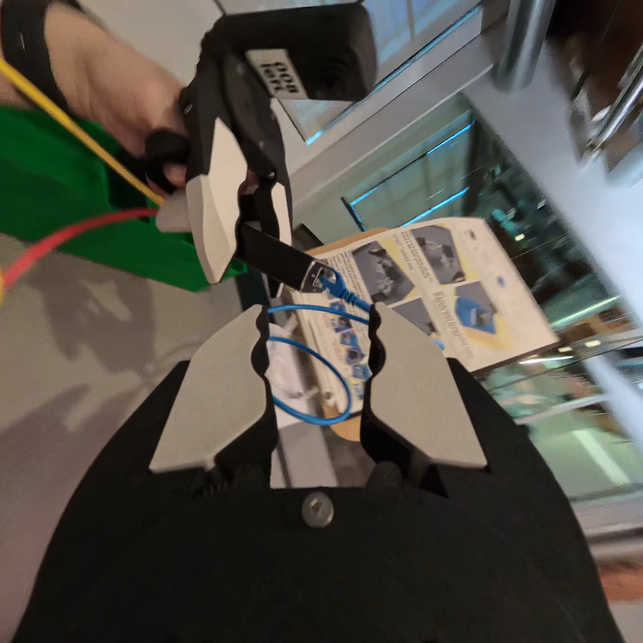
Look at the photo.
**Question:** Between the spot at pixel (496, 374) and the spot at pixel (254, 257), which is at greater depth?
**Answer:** The farther one is the spot at pixel (496, 374).

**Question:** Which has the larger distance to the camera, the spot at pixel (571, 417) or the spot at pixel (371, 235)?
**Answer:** The spot at pixel (571, 417) sits farther back.

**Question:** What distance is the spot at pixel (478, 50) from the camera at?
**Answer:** Depth: 2.7 m.

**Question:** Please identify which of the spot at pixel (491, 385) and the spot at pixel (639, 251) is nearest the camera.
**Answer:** The spot at pixel (639, 251), by the look of it.

